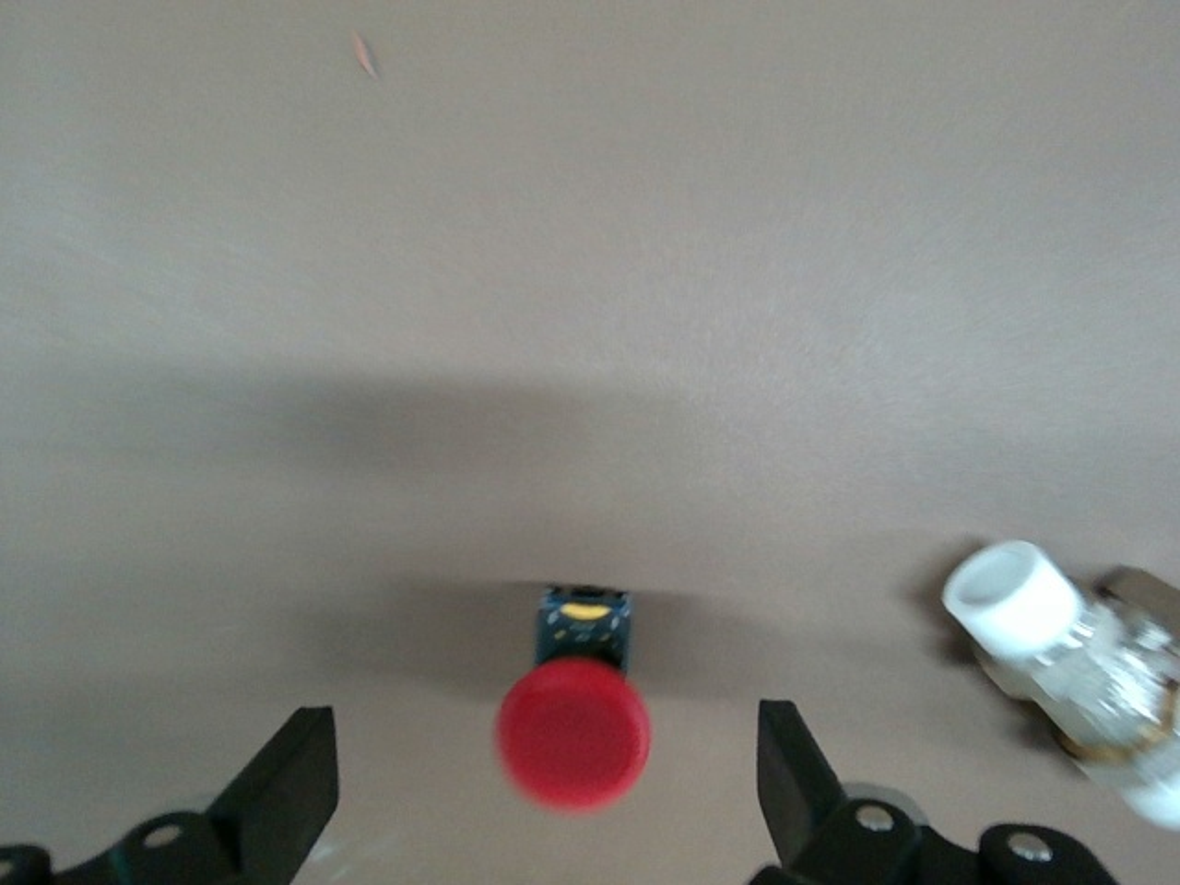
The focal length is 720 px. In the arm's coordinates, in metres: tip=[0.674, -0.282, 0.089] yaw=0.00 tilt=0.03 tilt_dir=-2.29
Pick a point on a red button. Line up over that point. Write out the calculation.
Red button: at (574, 732)
Spot straight below the gripper: (555, 696)
Gap right in the image ≈ 0.005 m
Gap up in the image ≈ -0.009 m
Image right, in the arm's axes = (cos(yaw), sin(yaw)) = (cos(0.00), sin(0.00)) = (1.000, 0.000)
Image up, in the arm's axes = (-sin(yaw), cos(yaw)) = (0.000, 1.000)
Move = gap right × image right + gap up × image up = 0.005 × (1.000, 0.000) + (-0.009) × (0.000, 1.000) = (0.005, -0.009) m
New position = tip + move = (0.674, -0.282) + (0.005, -0.009) = (0.679, -0.291) m
Length of the move = √(0.005² + (-0.009)²) = 0.010 m
Lined up before moving (within 0.02 m)? 0.010 < 0.02, so yes
